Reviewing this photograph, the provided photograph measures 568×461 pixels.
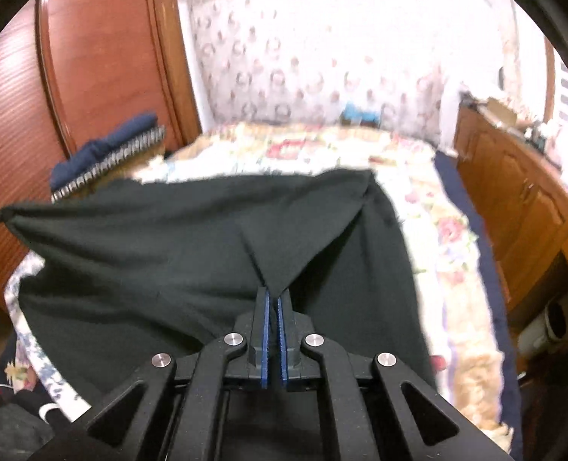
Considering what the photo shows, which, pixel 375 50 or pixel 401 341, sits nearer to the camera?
pixel 401 341

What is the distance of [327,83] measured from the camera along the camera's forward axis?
1.682 meters

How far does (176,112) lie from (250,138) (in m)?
0.527

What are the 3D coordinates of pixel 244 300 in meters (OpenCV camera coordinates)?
(-0.031, 0.055, 0.178)

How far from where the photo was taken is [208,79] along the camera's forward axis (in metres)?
1.875

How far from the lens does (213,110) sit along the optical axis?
6.911 ft

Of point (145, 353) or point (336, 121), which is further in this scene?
point (336, 121)

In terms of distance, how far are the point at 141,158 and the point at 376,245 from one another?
1.595 ft

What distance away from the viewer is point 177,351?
6.41 inches

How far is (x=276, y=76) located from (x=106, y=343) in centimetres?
216.7

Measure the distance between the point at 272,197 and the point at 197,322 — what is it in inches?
6.20

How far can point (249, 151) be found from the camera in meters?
1.161

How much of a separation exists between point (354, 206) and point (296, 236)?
0.290 ft

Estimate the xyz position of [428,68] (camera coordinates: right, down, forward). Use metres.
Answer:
(1.196, -1.312, 1.270)

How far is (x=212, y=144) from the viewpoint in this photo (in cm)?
122.5

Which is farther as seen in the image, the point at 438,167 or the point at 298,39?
the point at 298,39

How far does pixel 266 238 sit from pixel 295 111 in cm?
203.9

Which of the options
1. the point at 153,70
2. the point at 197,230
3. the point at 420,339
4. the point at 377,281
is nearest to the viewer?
the point at 420,339

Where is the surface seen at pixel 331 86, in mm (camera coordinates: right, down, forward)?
(425, -1233, 1691)

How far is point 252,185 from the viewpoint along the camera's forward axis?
266 millimetres

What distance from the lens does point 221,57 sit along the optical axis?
1688mm

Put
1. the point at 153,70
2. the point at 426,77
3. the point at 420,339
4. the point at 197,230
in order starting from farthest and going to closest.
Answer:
the point at 426,77 → the point at 153,70 → the point at 197,230 → the point at 420,339

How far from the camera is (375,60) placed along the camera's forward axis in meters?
1.421
